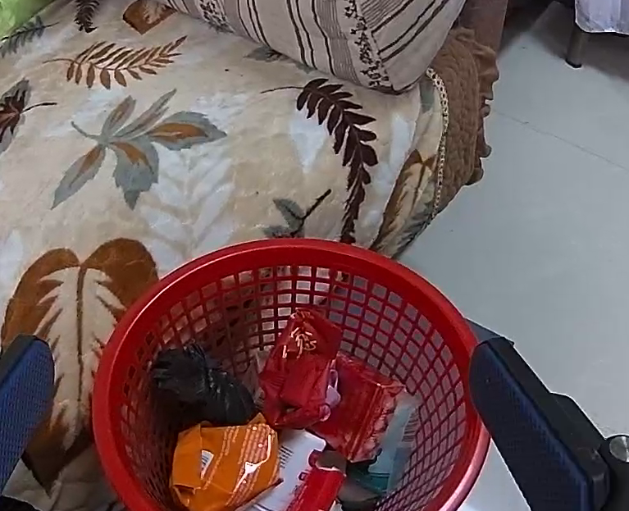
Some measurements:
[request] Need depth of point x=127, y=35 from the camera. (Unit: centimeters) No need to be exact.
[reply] 60
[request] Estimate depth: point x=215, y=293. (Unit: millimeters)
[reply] 321
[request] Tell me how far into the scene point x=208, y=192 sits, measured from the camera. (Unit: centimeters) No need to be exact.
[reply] 38
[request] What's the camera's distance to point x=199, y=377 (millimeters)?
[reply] 290
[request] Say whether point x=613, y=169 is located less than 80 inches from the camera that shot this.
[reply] yes
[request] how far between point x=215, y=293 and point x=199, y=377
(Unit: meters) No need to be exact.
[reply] 0.06
